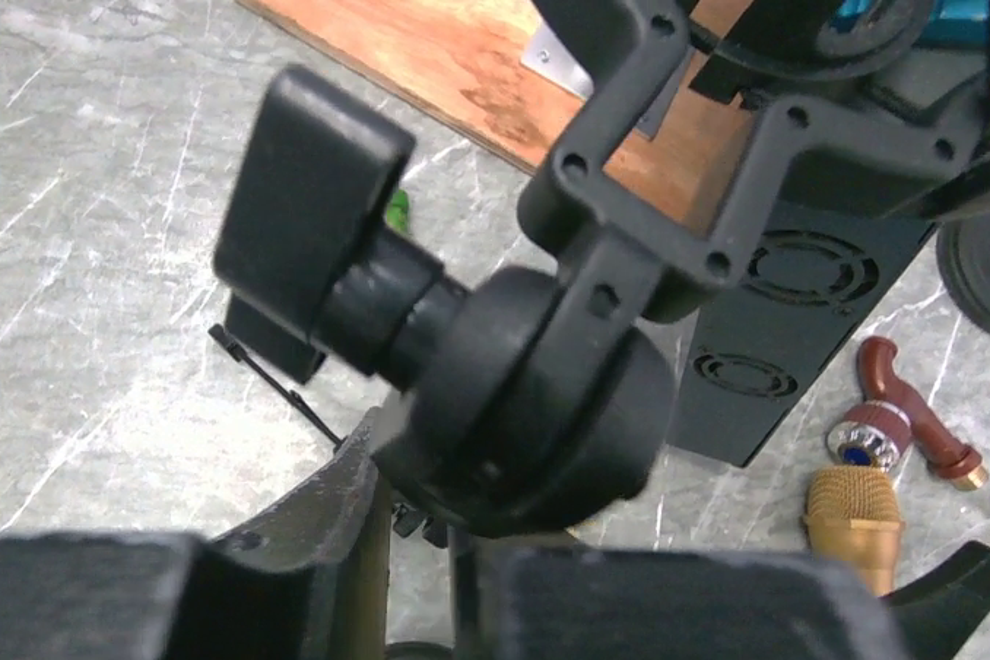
the brown nozzle at 954,459 left-right relation to gripper: Right.
remaining fingertip advance to the brown nozzle at 954,459: 11.8 cm.
